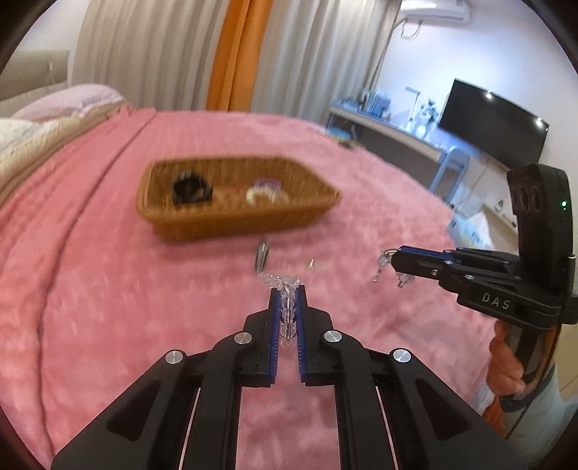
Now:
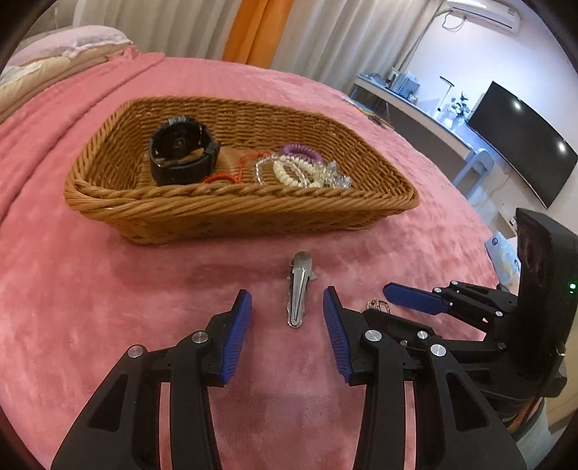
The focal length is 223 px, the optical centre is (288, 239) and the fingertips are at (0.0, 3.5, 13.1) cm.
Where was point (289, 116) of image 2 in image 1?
[256, 162]
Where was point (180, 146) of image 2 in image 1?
[189, 190]
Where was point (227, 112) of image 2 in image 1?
[214, 165]
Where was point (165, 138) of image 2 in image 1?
[180, 186]
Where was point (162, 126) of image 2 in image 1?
[176, 180]
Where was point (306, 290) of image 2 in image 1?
[265, 261]
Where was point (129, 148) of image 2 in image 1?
[157, 192]
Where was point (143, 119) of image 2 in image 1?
[161, 174]
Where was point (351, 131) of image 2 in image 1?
[301, 164]
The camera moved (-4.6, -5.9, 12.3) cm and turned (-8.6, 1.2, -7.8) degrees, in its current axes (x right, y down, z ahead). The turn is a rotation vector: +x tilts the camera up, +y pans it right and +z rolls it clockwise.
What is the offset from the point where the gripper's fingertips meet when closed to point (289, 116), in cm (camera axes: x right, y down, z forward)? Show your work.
In image 1: (256, 162)
Lens distortion: too large to triangulate
Estimated depth ≈ 25.5 cm
Right of the camera ≈ 0.1 cm
Down from the camera ≈ -15.8 cm
From the fingertips = (right, down, depth) - fingertips = (0.1, -15.8, 25.5) - (0.0, 3.5, 13.1) = (0.1, -19.3, 12.4) cm
Is that point where the fingertips would close? no
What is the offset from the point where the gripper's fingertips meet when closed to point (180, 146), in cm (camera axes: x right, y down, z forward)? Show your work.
In image 1: (189, 190)
Lens distortion: too large to triangulate
Estimated depth ≈ 17.6 cm
Right of the camera ≈ -10.0 cm
Down from the camera ≈ -8.6 cm
From the fingertips = (right, down, depth) - fingertips = (-10.0, -8.6, 17.6) - (0.0, 3.5, 13.1) = (-10.0, -12.1, 4.5) cm
Is that point where the fingertips would close? no
